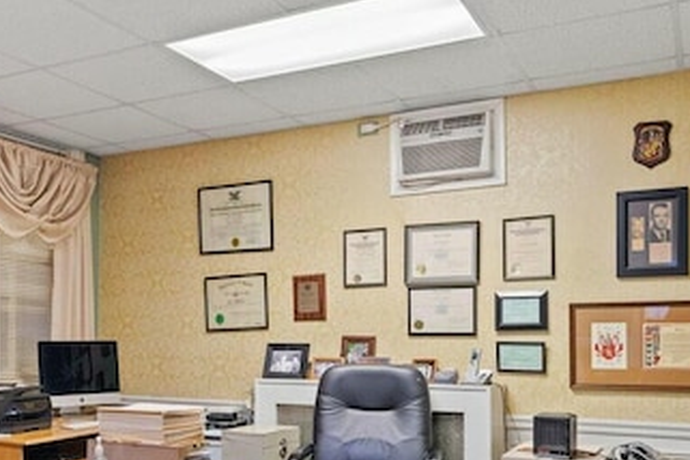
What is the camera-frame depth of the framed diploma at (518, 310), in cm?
404.3
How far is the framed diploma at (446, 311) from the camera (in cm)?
426.8
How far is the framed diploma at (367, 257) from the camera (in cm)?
448.8
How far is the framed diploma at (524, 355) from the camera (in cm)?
404.3
